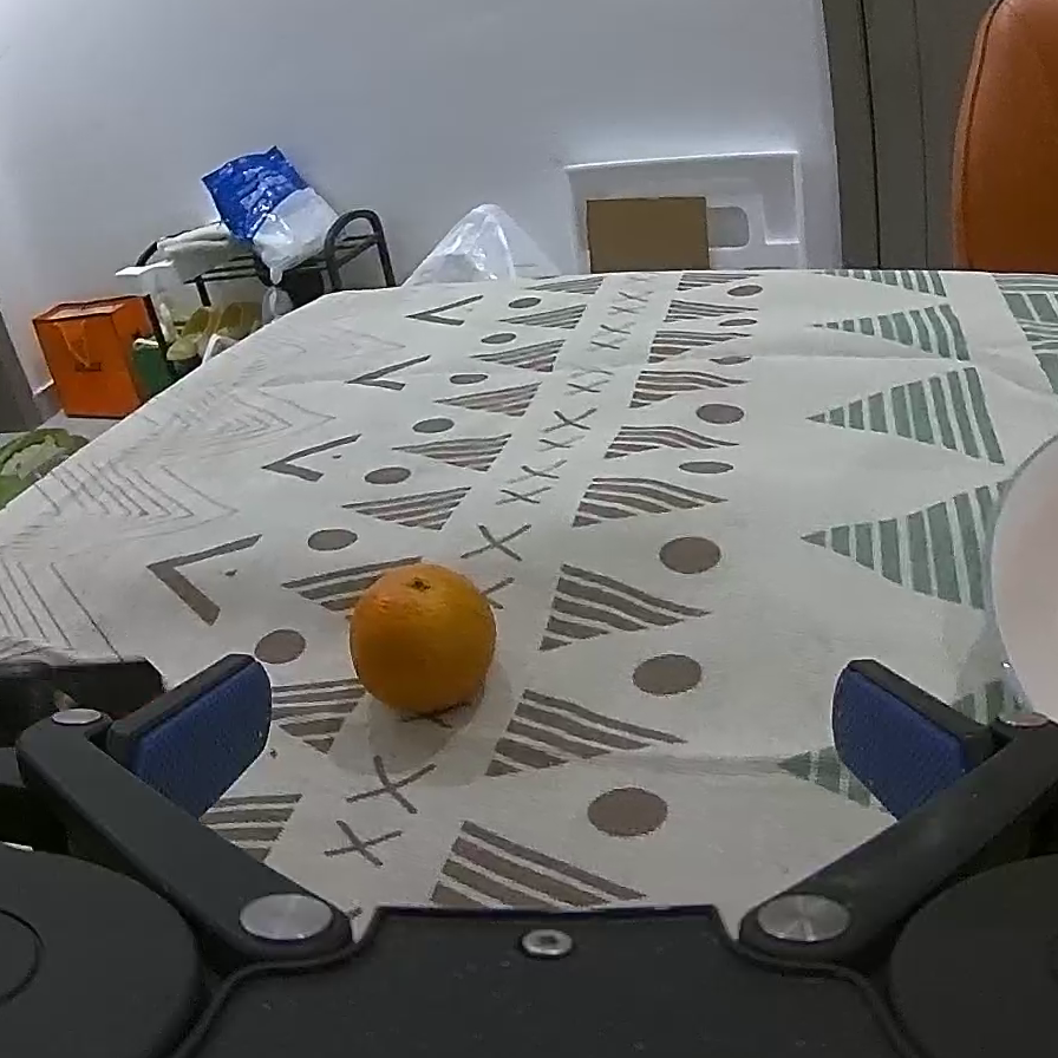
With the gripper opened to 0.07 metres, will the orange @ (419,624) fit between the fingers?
Yep
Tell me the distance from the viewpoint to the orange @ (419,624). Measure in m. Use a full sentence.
The orange @ (419,624) sits 0.225 metres from the camera.
